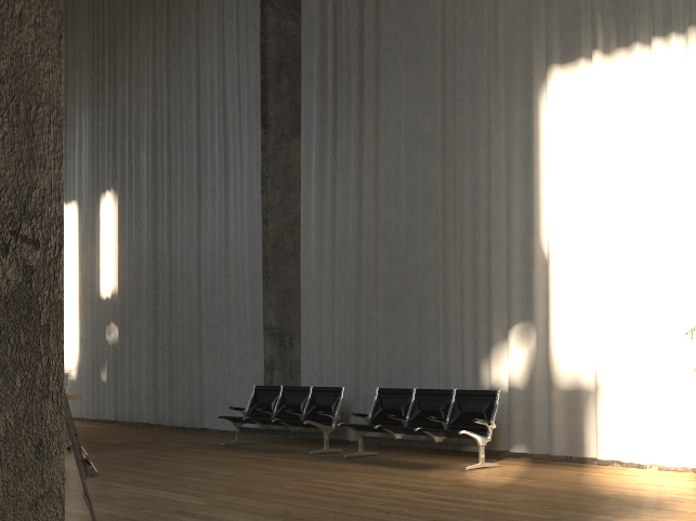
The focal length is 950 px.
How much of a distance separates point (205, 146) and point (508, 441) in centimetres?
741

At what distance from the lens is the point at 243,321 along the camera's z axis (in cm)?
1478

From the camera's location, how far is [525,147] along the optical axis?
11312mm

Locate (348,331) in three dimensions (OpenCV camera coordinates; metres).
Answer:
(0.00, 0.98, 13.15)

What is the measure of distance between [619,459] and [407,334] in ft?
10.6

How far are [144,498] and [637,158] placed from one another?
6.12 meters

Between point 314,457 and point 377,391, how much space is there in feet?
3.73

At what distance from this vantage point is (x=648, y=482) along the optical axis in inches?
352

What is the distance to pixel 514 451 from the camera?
1099 cm

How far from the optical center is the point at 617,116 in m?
10.5

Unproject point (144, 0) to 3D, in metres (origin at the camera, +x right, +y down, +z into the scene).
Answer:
(-3.67, -4.66, 17.37)

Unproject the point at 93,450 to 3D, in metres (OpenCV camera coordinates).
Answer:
(-3.34, 2.49, 12.15)

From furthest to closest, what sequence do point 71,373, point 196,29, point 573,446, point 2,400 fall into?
point 71,373, point 196,29, point 573,446, point 2,400

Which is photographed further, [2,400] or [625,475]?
[625,475]

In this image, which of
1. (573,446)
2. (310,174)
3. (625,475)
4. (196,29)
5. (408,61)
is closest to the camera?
(625,475)

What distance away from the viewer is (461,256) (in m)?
11.8

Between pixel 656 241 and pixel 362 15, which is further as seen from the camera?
pixel 362 15

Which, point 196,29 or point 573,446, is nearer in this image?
point 573,446

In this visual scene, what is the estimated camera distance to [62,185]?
1.39 m

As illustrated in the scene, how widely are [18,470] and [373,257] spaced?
11.7 m

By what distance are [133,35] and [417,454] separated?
392 inches

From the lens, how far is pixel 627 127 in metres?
10.4

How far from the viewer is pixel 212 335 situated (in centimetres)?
1527
